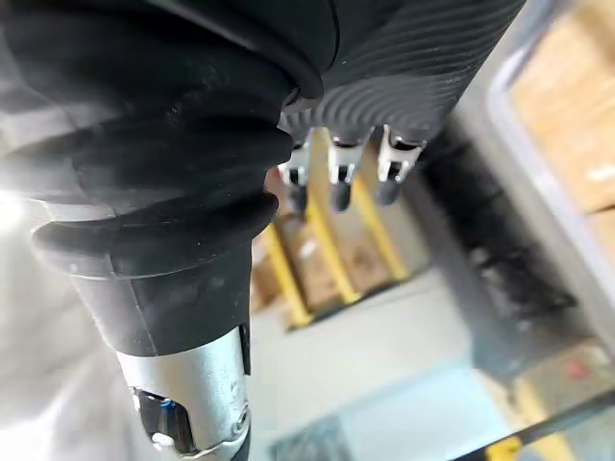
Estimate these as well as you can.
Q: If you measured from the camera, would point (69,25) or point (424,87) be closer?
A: Point (69,25)
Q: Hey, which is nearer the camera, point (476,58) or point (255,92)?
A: Point (255,92)
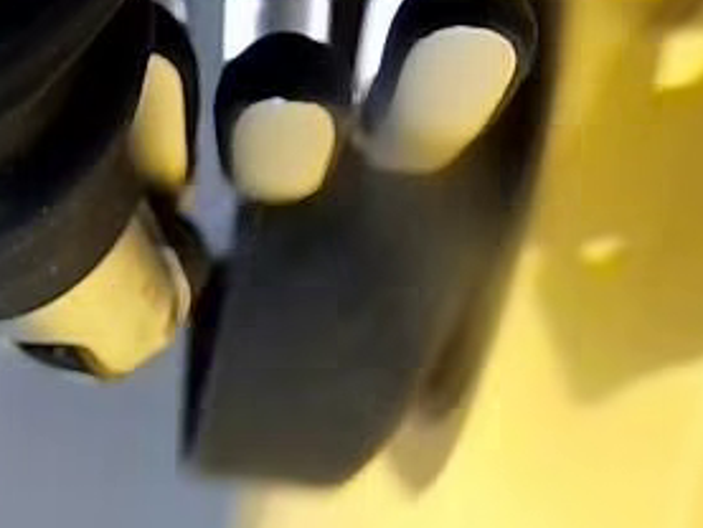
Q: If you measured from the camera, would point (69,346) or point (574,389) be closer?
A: Point (69,346)
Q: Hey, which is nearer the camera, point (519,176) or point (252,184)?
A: Point (252,184)
